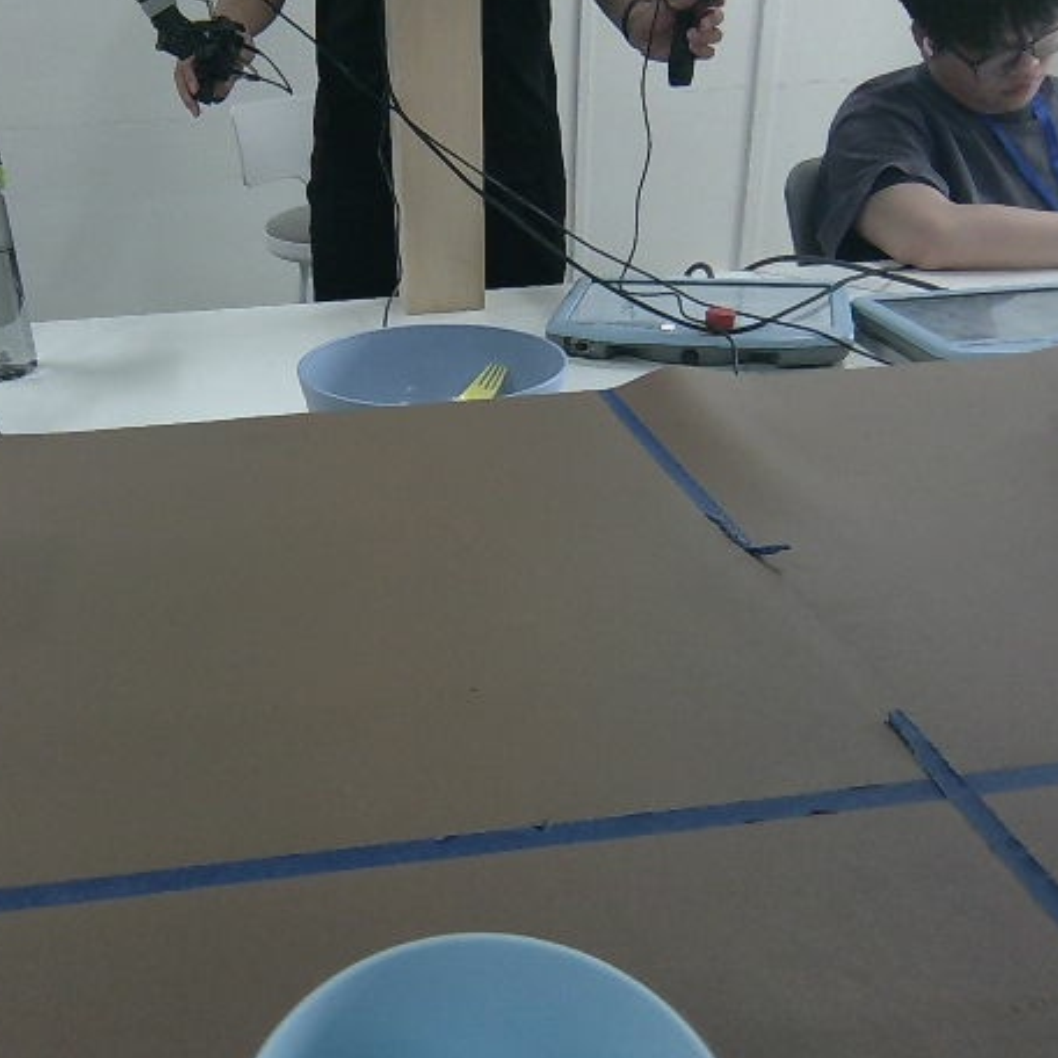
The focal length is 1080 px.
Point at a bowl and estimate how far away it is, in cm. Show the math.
Pixel: (407, 365)
Opposite edges: (298, 374), (561, 353)
Span in the image = √((561 − 298)² + (374 − 353)²) = 264 px
Physical span ≈ 19.6 cm
Depth = focal length × physical span / span in the image = 1080 × 19.6 / 264 = 80.2 cm
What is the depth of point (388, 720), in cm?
39.1
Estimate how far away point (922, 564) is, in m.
0.479
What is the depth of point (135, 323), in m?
1.276
